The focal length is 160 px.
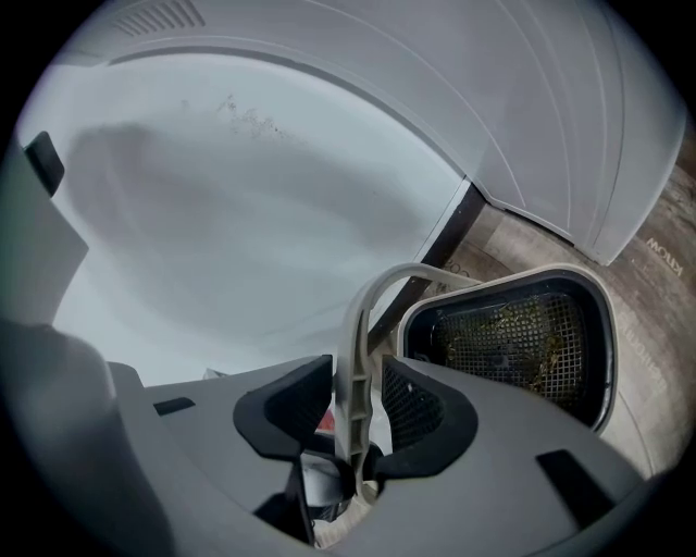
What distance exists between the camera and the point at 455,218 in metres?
0.284

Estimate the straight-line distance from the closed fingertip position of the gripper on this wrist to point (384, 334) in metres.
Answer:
0.418

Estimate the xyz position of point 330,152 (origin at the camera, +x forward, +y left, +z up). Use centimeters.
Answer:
(18.6, 2.9, 16.0)

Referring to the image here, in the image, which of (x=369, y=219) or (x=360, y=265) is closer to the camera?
(x=369, y=219)

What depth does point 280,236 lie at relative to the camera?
0.235m

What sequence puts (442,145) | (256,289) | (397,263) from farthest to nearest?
1. (397,263)
2. (256,289)
3. (442,145)

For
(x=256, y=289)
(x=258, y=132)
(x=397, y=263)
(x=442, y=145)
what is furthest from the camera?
(x=397, y=263)

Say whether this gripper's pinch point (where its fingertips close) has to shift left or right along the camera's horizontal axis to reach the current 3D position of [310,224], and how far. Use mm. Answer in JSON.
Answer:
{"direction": "left", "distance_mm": 56}

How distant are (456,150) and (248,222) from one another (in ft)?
1.002

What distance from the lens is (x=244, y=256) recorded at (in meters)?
0.235

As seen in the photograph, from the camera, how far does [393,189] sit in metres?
0.237

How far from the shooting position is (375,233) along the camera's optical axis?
0.277 metres

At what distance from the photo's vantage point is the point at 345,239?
0.884ft

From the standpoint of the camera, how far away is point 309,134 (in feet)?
0.544

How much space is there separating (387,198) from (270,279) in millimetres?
240

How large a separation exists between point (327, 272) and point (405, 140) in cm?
24.9

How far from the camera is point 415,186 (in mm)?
242

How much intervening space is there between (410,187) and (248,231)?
0.856ft

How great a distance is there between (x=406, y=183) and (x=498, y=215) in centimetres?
21.3

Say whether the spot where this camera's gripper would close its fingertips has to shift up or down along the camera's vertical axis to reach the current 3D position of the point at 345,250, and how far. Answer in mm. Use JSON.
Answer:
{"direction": "up", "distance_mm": 95}

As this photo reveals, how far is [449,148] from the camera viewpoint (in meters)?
0.172

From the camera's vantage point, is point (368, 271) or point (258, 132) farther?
point (368, 271)

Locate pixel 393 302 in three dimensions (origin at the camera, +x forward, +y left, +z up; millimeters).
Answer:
(401, -103, -70)

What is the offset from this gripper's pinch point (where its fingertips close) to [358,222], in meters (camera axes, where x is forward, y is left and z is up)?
(0.150, -0.017, 0.137)

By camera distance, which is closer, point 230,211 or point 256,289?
point 230,211

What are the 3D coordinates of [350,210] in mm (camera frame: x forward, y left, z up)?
(242, 2, 99)

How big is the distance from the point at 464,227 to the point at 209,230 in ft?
1.534
